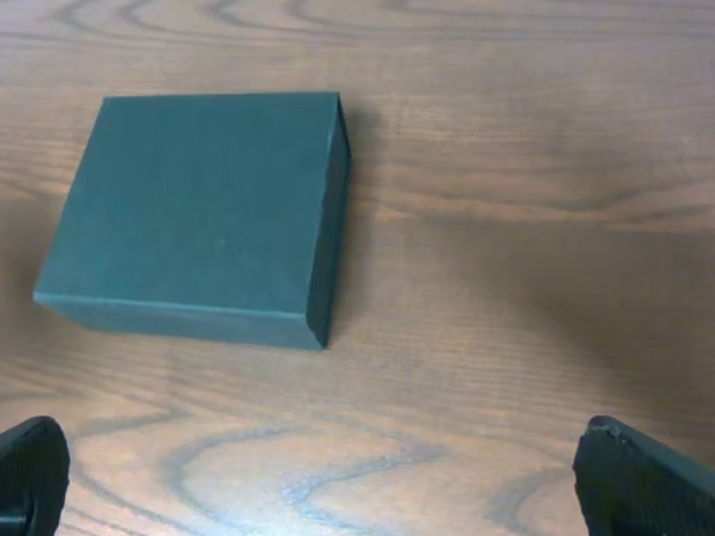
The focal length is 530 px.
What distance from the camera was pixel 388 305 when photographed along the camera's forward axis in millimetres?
414

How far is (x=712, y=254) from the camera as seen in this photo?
402 mm

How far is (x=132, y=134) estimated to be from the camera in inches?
15.86

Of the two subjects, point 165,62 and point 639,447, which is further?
point 165,62

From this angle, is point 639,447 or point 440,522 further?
point 440,522

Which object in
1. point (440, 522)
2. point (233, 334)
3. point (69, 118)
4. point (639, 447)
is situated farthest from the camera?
point (69, 118)

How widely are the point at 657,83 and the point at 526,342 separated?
0.844 feet

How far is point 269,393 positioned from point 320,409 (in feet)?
0.134

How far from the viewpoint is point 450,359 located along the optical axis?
0.393m

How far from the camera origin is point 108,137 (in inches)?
15.94

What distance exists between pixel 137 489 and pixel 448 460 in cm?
22.8

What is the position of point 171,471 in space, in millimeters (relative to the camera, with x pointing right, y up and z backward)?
(-138, -152, -383)

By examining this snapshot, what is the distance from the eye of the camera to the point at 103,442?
397 millimetres

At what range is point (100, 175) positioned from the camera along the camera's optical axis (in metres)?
0.391

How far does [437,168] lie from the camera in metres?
0.456

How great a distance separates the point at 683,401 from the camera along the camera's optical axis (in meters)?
0.366

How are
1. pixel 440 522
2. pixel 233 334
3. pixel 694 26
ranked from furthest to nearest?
pixel 694 26, pixel 233 334, pixel 440 522

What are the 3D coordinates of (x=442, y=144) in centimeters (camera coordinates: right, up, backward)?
(7.2, 10.7, -46.5)

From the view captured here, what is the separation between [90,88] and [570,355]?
530 millimetres

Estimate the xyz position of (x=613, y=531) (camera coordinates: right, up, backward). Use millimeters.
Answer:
(41, -42, -87)

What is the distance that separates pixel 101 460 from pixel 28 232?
0.236 m

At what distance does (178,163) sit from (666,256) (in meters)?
0.368

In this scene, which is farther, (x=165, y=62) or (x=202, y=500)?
(x=165, y=62)
